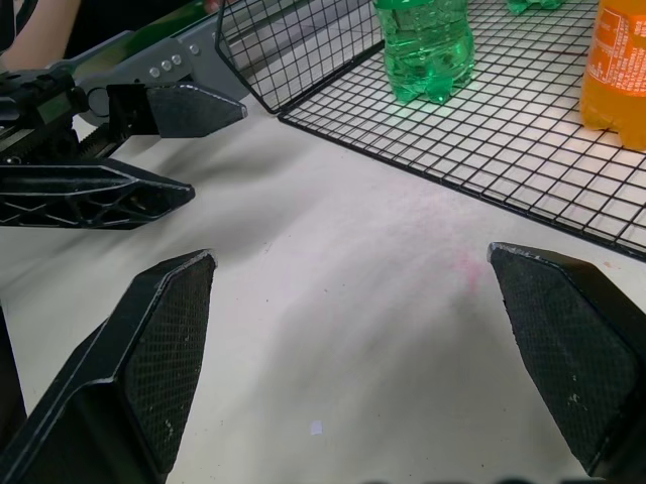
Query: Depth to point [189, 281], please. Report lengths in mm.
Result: Roughly 84 mm
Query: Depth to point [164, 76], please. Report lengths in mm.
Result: Roughly 320 mm
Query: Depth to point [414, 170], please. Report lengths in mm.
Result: Roughly 230 mm
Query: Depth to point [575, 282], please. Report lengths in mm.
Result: Roughly 71 mm
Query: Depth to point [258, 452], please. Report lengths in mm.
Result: Roughly 145 mm
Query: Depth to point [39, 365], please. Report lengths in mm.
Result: Roughly 210 mm
